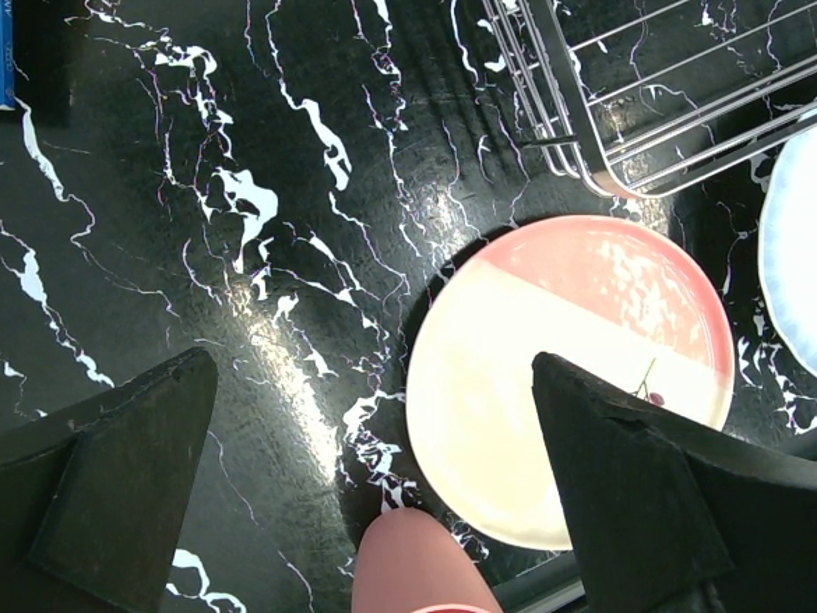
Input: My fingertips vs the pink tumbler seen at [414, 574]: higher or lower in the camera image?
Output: Higher.
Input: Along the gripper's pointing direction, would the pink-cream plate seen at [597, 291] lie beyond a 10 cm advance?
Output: Yes.
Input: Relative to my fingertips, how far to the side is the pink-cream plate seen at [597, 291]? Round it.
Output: Right by 13 cm.
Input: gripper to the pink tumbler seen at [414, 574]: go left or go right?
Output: Right.
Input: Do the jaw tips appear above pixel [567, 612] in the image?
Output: Yes.
